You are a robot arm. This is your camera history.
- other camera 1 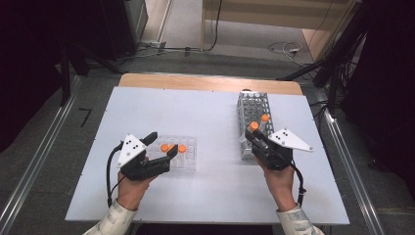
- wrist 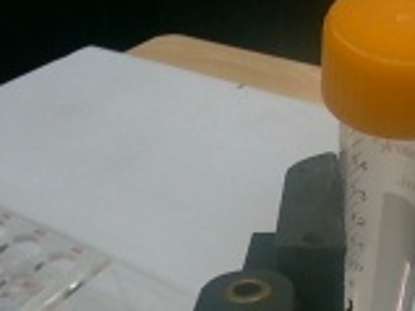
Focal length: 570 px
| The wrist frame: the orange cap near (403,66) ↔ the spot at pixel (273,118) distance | 16.5 inches. |
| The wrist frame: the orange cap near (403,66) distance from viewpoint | 2.3 inches. |
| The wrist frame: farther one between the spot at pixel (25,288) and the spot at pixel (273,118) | The spot at pixel (273,118). |
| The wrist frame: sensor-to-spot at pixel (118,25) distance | 48.1 inches. |
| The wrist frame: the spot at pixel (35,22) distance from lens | 42.3 inches. |
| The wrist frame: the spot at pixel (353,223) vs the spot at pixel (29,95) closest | The spot at pixel (353,223). |
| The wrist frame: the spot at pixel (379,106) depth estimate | 2.5 inches. |
